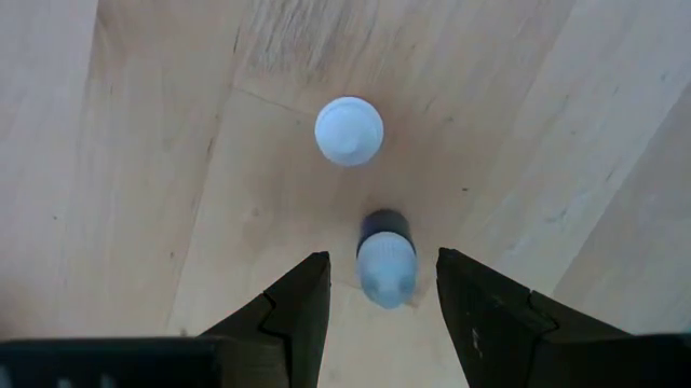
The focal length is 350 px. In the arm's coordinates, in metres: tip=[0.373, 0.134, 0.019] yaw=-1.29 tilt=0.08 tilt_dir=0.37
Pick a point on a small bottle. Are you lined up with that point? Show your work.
Small bottle: pixel (387, 258)
Going straight down, the gripper lands at: (380, 258)
Error right in the picture ≈ 0.002 m
Error up in the picture ≈ 0.003 m
Picture right, in the arm's axes = (cos(yaw), sin(yaw)) = (cos(-1.29), sin(-1.29)) = (0.277, -0.961)
Picture up, in the arm's axes = (-sin(yaw), cos(yaw)) = (0.961, 0.277)
Move = error right × picture right + error up × picture up = 0.002 × (0.277, -0.961) + 0.003 × (0.961, 0.277) = (0.003, -0.001) m
New position = tip + move = (0.373, 0.134) + (0.003, -0.001) = (0.376, 0.133) m
Distance to move = √(0.003² + (-0.001)²) = 0.003 m
Lined up (within 0.02 m)? 0.003 < 0.02, so yes
